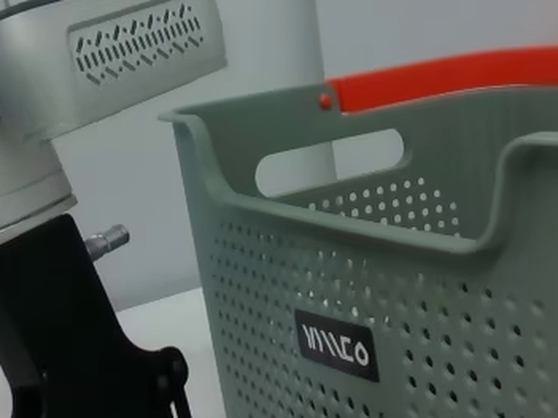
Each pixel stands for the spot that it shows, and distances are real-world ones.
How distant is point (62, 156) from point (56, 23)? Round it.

53cm

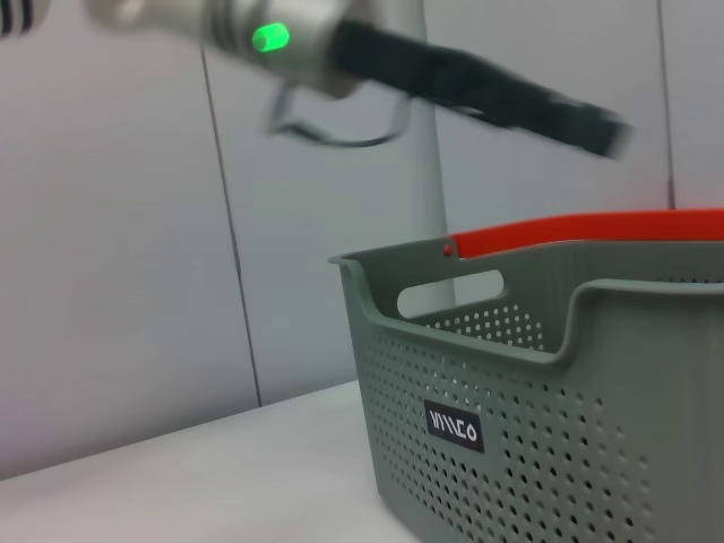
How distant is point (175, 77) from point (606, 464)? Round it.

66cm

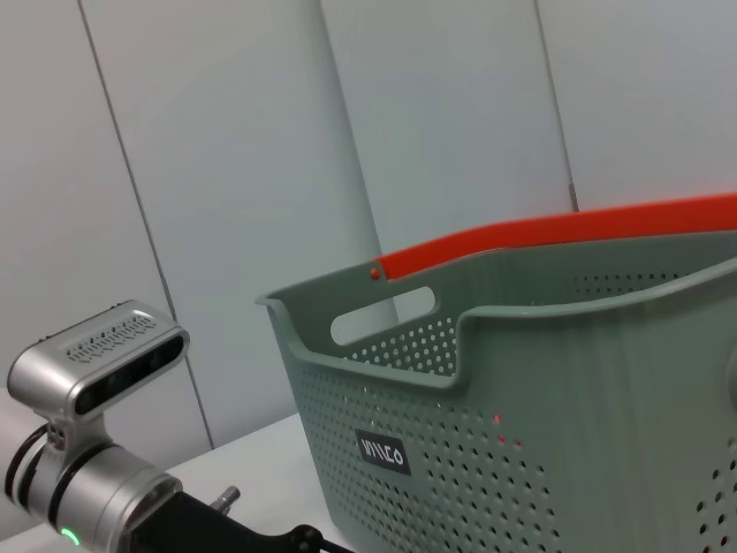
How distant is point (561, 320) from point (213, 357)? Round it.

67cm

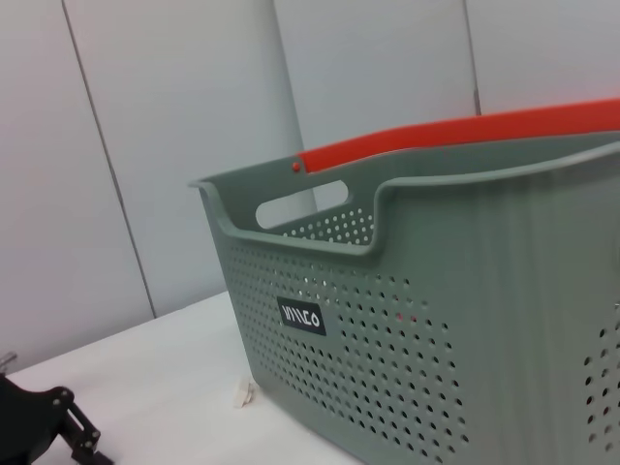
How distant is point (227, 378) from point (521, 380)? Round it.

36cm

